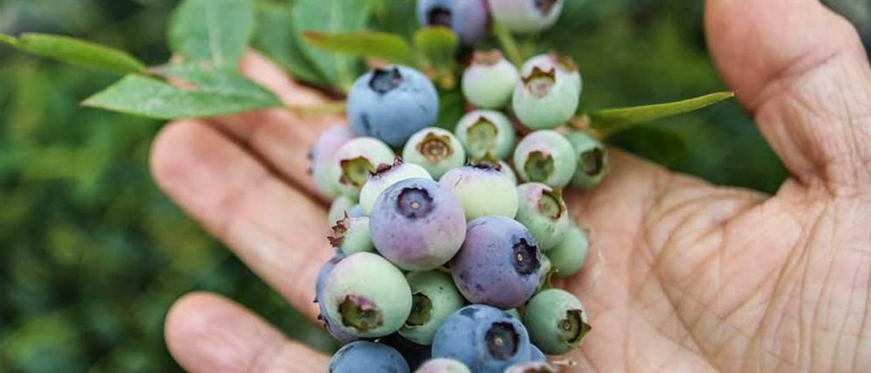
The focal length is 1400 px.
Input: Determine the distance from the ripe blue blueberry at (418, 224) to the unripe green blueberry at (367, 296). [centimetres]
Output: 1.4 cm
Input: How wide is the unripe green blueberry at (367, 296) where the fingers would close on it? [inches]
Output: 0.6 in
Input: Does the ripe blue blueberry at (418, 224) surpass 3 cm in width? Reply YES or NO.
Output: NO
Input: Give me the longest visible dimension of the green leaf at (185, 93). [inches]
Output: 1.6 in
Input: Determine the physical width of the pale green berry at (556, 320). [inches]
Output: 0.4 in
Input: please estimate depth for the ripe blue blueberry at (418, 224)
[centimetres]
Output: 22.7 cm
